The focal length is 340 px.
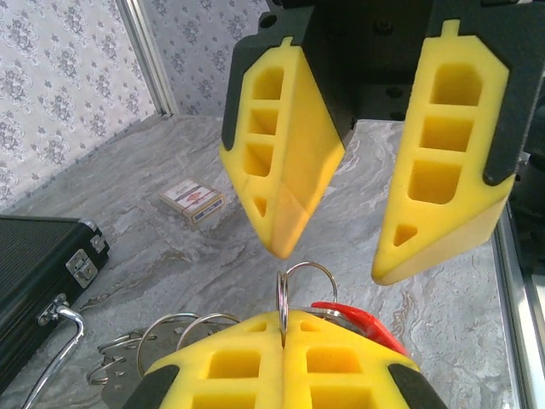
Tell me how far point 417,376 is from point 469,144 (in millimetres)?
52

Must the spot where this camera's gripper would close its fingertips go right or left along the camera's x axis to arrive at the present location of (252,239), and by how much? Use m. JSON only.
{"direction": "left", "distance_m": 0.032}

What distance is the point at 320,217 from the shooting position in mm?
433

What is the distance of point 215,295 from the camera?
1.173ft

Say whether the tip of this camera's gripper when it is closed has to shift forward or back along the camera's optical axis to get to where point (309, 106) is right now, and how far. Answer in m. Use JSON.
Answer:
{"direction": "forward", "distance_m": 0.018}

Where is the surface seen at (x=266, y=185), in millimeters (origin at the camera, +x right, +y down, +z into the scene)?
(-3, -6, 102)

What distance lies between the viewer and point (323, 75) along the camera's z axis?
117mm

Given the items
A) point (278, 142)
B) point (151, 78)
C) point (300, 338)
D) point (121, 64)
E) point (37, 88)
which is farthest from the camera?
point (151, 78)

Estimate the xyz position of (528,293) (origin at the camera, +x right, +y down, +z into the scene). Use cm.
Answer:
(23.5, 8.3, 30.8)

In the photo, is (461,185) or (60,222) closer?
(461,185)

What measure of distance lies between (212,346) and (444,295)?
308 millimetres

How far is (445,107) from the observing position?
3.14 inches

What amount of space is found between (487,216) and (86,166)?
71.1cm

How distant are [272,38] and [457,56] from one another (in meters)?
0.06

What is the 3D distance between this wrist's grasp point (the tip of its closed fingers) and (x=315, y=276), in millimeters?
272

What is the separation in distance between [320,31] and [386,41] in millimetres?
23

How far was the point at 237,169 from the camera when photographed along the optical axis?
0.11 m

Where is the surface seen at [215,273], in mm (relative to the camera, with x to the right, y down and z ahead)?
(-69, 79, 382)

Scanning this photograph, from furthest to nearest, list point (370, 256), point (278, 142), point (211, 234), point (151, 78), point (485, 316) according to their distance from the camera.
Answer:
point (151, 78), point (211, 234), point (370, 256), point (485, 316), point (278, 142)

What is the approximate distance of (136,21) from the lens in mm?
753

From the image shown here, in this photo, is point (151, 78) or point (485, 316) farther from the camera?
point (151, 78)

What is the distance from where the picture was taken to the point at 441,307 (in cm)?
30.9

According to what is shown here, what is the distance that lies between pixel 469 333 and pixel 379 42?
0.27 meters

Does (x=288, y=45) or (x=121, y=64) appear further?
(x=121, y=64)

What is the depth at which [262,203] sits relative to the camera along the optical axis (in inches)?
4.11

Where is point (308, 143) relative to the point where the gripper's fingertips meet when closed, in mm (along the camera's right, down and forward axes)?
(10, -56, 21)

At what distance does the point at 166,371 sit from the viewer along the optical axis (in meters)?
0.06
